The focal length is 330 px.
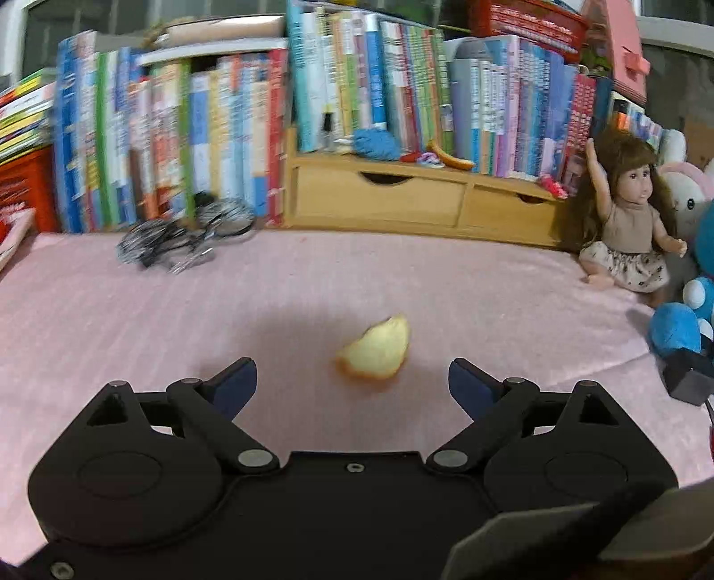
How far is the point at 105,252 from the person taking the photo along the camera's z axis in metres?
0.325

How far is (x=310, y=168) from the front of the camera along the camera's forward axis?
0.407 meters

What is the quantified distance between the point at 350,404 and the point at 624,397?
0.250 m

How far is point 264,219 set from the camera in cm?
44.1

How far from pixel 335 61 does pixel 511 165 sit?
304 mm

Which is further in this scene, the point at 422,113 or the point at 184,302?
the point at 422,113

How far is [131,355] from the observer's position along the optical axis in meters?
0.209

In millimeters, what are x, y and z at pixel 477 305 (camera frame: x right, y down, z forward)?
(122, 24, 315)

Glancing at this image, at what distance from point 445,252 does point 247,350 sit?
27.3 centimetres

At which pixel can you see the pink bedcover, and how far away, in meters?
[133,321], 0.239 meters

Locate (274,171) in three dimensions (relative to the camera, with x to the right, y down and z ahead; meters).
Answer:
(-0.103, -0.142, 0.406)

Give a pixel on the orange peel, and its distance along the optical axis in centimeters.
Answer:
(375, 348), 23.3 centimeters

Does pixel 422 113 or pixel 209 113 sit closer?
pixel 209 113

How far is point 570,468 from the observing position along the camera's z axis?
0.152ft

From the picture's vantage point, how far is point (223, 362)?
0.221m

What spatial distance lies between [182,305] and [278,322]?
3.56 inches

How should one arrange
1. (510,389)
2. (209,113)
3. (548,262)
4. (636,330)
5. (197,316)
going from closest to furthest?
(510,389) < (197,316) < (636,330) < (209,113) < (548,262)

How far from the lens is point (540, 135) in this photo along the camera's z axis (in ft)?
1.460

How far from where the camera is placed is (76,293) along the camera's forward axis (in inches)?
9.94
